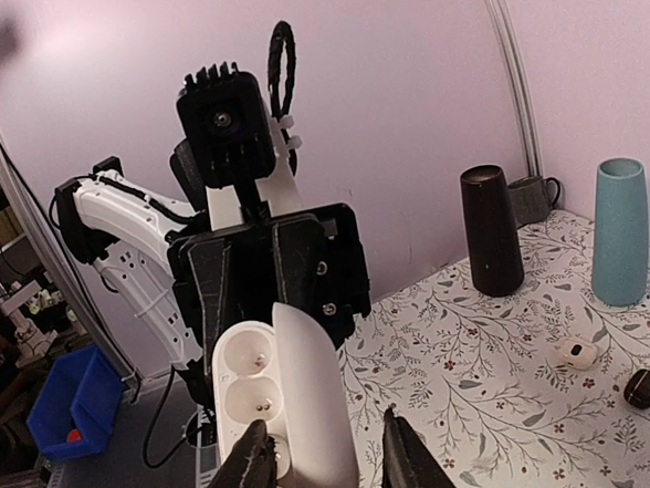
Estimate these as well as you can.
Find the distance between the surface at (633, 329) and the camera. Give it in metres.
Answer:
0.411 metres.
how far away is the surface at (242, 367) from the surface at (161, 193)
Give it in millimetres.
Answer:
Roughly 603 millimetres.
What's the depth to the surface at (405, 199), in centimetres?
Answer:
74.8 centimetres.
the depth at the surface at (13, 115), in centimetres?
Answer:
Its depth is about 50.5 centimetres.
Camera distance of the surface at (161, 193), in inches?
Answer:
It's about 24.8 inches away.
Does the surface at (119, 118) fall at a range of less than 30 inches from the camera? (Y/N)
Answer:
Y
